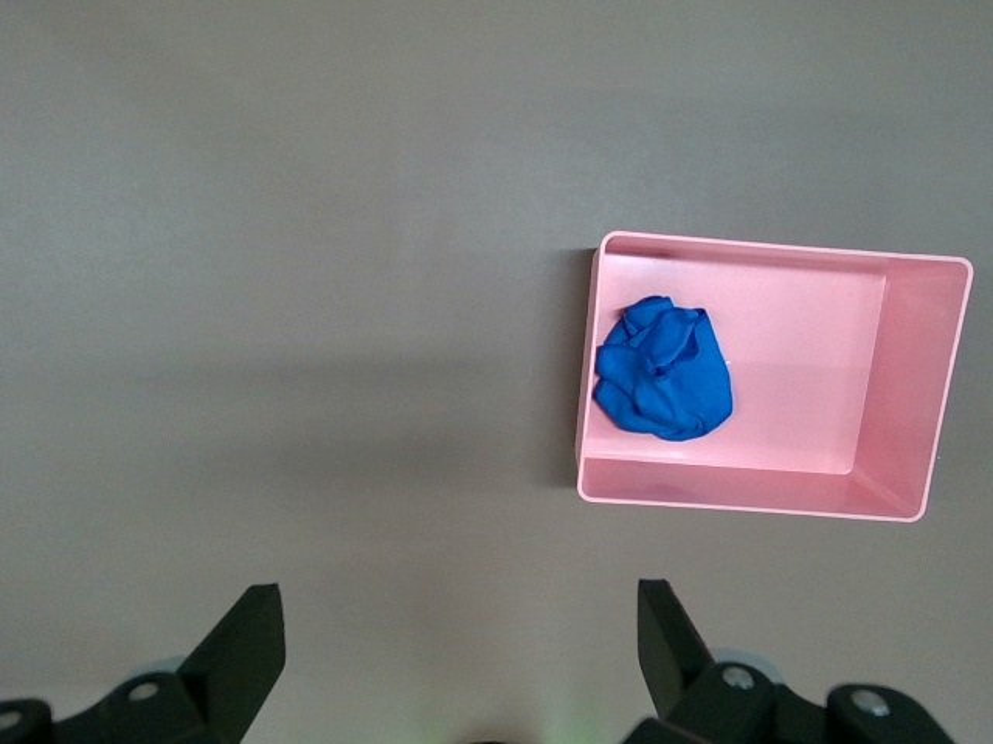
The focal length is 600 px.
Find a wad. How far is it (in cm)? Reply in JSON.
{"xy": [664, 369], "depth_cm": 60.6}
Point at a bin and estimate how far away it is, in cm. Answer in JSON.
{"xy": [916, 386], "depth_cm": 55.9}
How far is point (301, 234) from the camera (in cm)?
60.9
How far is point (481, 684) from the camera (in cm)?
69.5
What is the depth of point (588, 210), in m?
0.604
